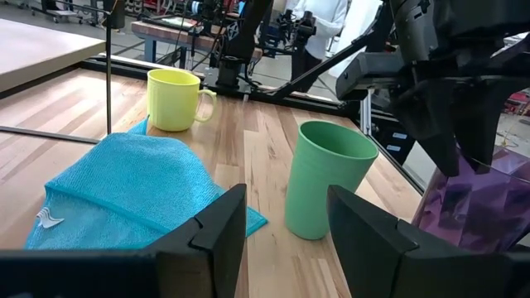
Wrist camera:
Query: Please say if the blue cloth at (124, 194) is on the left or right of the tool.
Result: left
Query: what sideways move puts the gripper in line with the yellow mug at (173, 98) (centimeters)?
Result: left 16.3 centimeters
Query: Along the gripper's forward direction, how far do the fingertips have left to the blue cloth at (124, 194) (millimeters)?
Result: about 151 millimeters
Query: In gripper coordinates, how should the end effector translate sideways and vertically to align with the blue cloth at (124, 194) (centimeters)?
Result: left 16.0 centimeters, down 8.3 centimeters
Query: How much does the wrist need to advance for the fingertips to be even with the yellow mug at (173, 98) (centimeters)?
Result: about 34.1 centimeters
